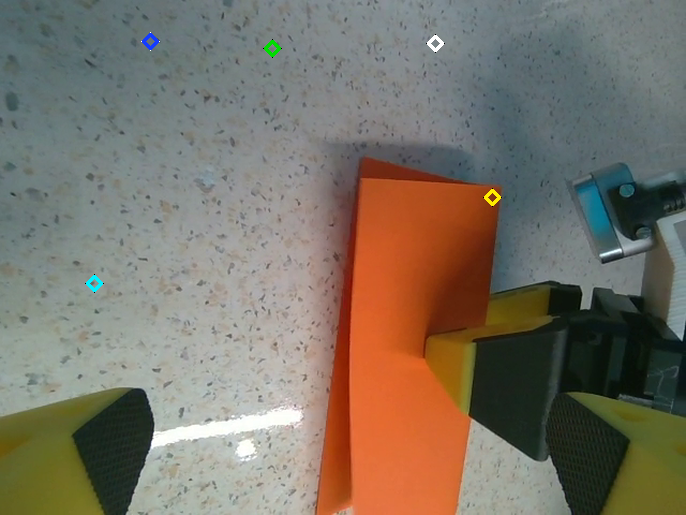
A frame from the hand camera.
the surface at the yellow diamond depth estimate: 21.5 centimeters
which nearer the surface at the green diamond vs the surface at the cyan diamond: the surface at the cyan diamond
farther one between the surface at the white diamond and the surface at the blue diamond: the surface at the white diamond
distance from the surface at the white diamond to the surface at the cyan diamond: 20.9 centimeters
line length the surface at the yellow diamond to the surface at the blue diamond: 16.8 centimeters
